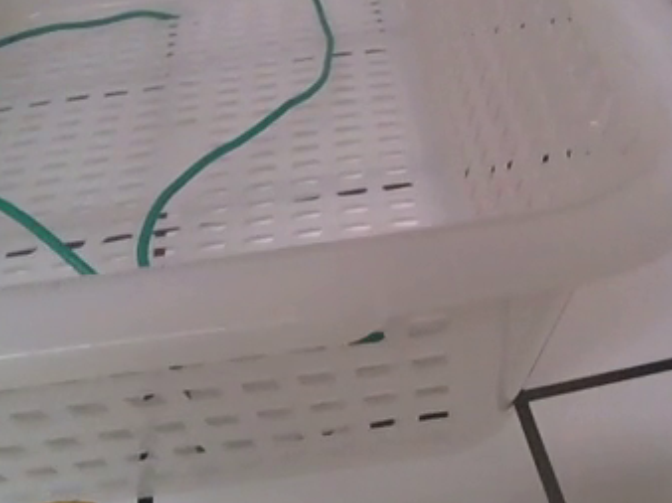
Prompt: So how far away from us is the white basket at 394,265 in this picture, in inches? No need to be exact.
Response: about 4 in

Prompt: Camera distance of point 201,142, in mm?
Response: about 314 mm

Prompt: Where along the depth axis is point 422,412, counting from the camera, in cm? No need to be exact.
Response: about 17 cm

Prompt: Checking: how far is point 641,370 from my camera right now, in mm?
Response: about 208 mm

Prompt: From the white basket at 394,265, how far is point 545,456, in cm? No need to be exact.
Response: about 11 cm

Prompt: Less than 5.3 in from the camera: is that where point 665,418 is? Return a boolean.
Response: false

